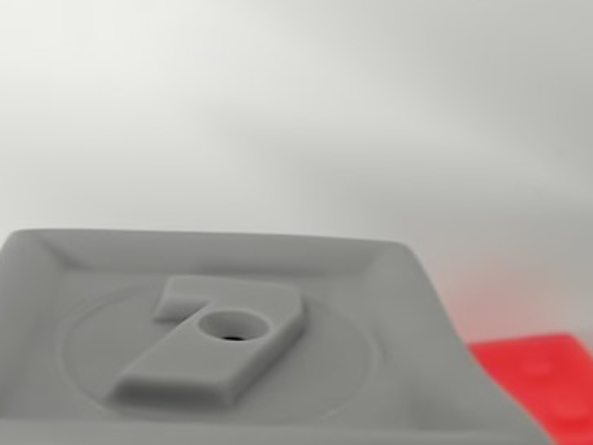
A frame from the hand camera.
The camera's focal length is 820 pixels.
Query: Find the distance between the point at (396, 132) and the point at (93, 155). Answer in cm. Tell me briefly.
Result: Roughly 7.9cm in a straight line.
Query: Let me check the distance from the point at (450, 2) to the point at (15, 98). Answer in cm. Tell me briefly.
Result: Estimated: 11.1cm.
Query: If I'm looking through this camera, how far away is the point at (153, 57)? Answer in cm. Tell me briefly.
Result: Maybe 20.6cm.
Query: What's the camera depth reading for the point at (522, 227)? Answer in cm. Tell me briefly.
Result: Roughly 22.6cm from the viewpoint.
